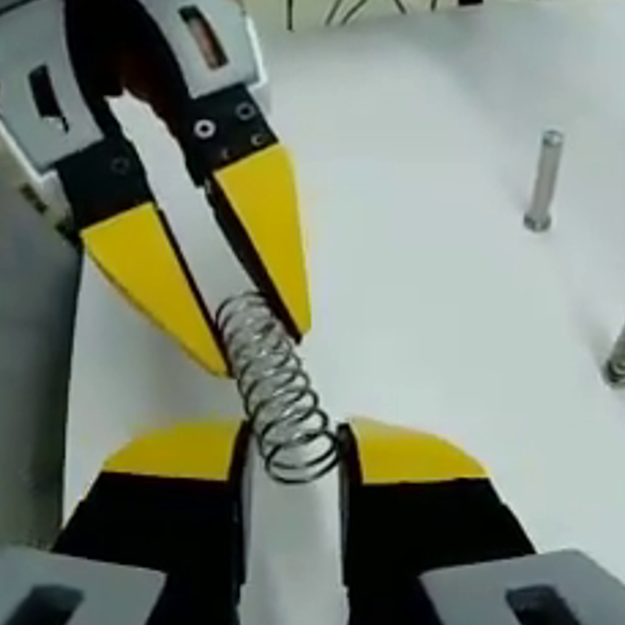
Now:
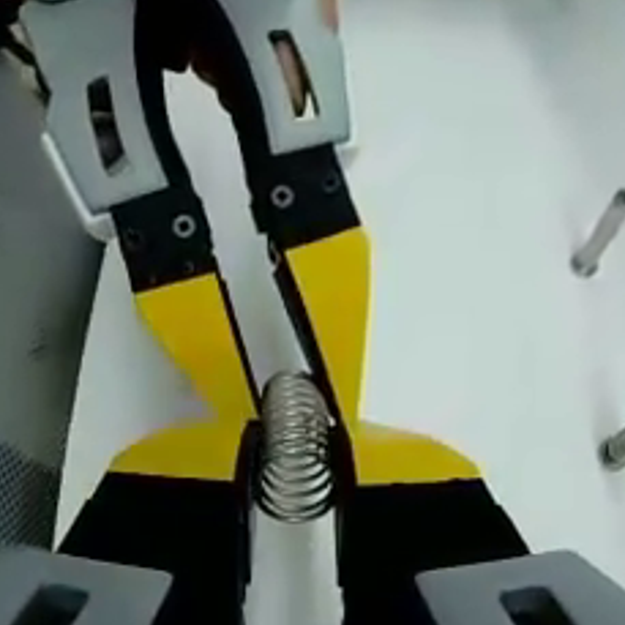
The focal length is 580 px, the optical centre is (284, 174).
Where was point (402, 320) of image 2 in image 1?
[373, 302]
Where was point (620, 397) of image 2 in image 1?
[605, 315]
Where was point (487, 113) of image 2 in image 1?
[415, 122]
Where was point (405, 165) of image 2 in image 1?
[347, 177]
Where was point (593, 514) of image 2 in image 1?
[618, 430]
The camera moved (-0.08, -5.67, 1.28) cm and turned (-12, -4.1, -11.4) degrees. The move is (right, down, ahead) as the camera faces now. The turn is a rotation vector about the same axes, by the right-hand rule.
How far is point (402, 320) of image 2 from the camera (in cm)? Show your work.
Match in image 1: (373, 302)
Lens distortion: small
Corrected for the turn = (373, 302) rotated by (12, 4.1, 11.4) degrees = (398, 199)
Parallax in y = 199 - 320 = -121 px
Pixels from centre = 199 - 174 = 25 px
Depth = (focal length * move down - pixels from centre * move ahead) / parallax = (580 * (-5.67) - 25 * 1.28) / (-121) = (-3288.6 - 32) / (-121) = -3320.6 / (-121) = 27.4 cm
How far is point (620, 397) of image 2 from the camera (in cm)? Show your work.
Match in image 1: (605, 315)
Lens distortion: too large to triangulate
Estimated depth ~ 23.1 cm
